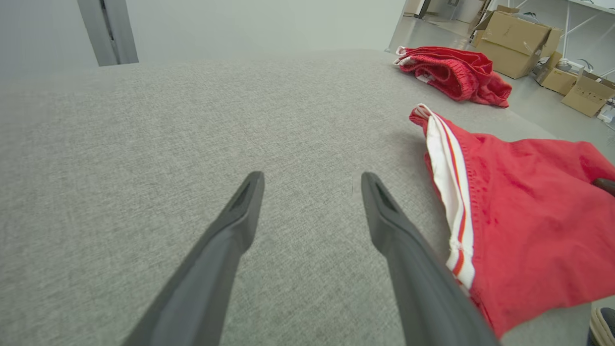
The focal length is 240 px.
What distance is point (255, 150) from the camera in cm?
18.5

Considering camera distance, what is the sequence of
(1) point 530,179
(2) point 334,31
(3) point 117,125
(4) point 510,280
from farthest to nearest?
(2) point 334,31
(1) point 530,179
(3) point 117,125
(4) point 510,280

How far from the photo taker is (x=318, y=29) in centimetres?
75.8

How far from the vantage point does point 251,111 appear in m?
0.222

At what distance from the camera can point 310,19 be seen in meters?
0.715

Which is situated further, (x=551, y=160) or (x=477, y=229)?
(x=551, y=160)

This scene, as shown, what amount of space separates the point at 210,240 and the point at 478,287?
0.148 m

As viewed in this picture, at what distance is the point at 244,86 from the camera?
0.845 feet

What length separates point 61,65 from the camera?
422 millimetres

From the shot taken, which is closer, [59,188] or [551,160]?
[59,188]

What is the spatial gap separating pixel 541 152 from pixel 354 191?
0.212 metres

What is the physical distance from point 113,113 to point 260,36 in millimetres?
569

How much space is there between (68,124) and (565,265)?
36.4 cm

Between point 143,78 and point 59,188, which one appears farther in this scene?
point 143,78

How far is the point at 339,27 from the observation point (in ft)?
2.652

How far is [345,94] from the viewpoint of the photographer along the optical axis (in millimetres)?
290

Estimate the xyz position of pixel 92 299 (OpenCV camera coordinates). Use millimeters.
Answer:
(-94, 56, 101)

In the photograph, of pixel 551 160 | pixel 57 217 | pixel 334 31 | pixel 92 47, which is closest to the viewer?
pixel 57 217

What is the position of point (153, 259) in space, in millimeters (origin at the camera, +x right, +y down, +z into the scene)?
(-76, 43, 117)

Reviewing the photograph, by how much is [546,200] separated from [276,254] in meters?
0.217

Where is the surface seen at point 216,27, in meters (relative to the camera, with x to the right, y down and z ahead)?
(-0.220, -0.354, 0.562)

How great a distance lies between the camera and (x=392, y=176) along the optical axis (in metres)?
0.199

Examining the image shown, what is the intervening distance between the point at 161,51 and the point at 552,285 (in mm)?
708
